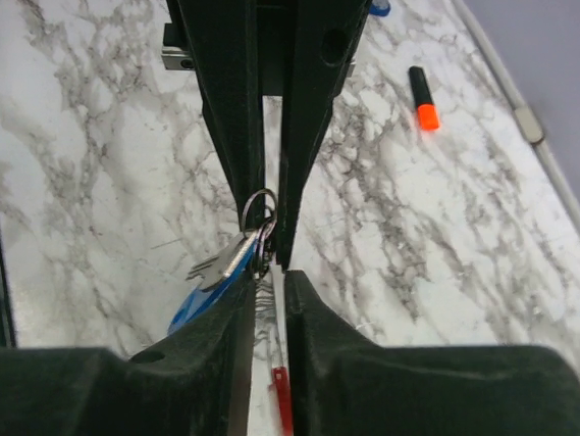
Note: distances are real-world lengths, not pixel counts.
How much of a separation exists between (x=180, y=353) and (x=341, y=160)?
447 millimetres

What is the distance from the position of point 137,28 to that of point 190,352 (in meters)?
0.508

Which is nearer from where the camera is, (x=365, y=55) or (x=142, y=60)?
(x=142, y=60)

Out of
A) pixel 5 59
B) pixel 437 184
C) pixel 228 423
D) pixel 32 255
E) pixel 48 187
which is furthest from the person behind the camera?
pixel 437 184

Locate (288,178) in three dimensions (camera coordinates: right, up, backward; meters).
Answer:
(0.000, 0.013, -0.133)

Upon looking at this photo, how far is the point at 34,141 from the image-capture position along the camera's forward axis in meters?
0.396

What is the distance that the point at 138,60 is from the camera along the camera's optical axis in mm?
466

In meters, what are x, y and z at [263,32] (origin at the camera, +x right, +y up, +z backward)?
(-0.008, 0.055, -0.120)

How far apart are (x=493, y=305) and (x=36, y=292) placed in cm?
49.7

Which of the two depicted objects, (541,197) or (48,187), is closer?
(48,187)

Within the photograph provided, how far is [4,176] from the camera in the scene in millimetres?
375

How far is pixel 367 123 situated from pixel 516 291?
29.0cm

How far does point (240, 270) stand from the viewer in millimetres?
140

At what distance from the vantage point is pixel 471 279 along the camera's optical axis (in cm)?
49.5

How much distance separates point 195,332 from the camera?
0.284 feet

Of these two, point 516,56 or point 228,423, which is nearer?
point 228,423

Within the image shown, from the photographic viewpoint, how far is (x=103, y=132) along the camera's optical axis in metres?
0.421

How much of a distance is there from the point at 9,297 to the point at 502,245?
558 mm

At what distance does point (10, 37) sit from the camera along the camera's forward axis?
0.429 m

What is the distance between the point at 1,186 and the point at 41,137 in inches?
2.43

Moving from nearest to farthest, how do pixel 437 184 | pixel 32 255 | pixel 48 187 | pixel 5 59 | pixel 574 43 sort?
pixel 32 255 < pixel 48 187 < pixel 5 59 < pixel 437 184 < pixel 574 43

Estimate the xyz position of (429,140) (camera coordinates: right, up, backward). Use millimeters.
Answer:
(194, 108, -560)

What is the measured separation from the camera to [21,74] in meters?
0.418
